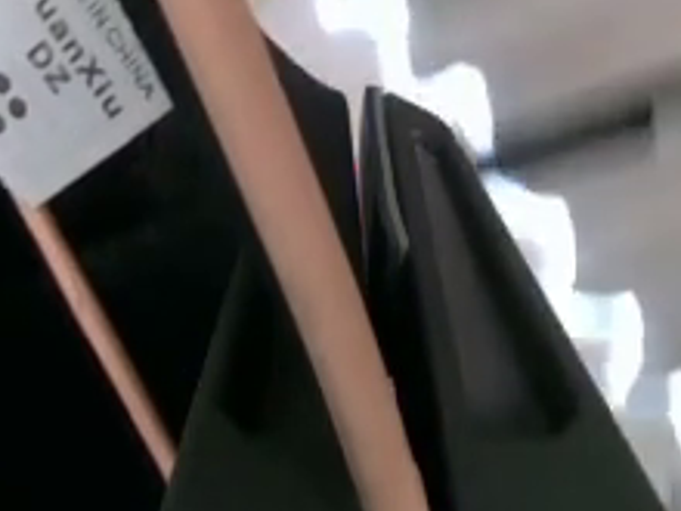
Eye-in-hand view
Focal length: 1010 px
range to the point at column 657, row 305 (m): 1.57
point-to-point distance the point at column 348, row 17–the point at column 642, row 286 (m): 0.60
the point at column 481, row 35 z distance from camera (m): 1.40
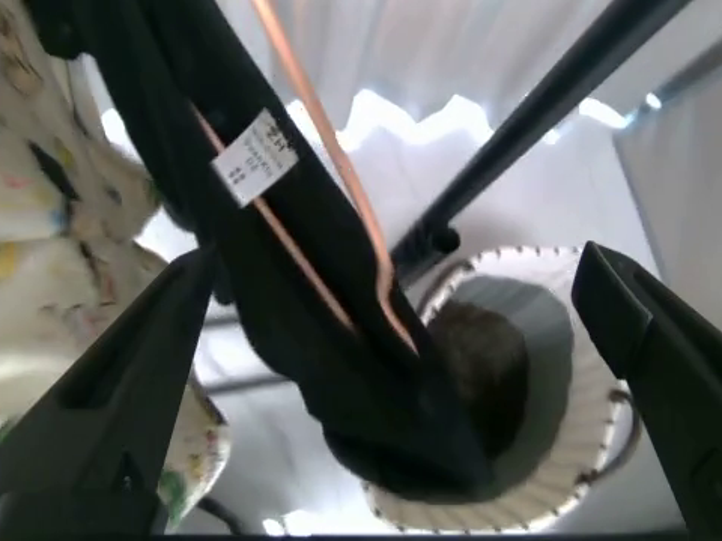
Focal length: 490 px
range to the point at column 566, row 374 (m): 0.86
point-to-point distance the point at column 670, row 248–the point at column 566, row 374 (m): 0.66
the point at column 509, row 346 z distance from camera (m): 1.07
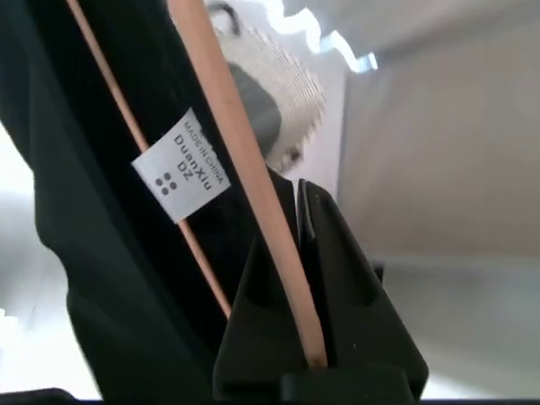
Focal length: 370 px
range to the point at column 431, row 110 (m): 1.29
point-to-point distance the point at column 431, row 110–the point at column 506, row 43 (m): 0.29
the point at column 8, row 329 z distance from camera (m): 0.85
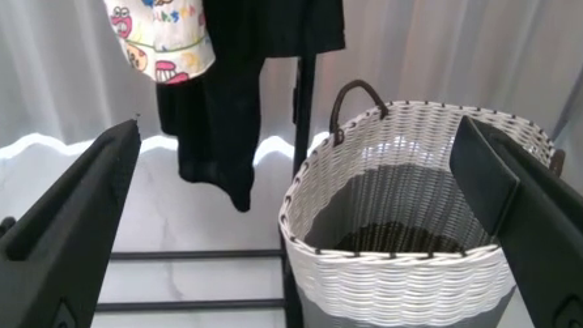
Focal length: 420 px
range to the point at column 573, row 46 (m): 1.29
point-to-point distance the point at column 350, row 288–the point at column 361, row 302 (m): 0.03
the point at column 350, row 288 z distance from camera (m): 0.54
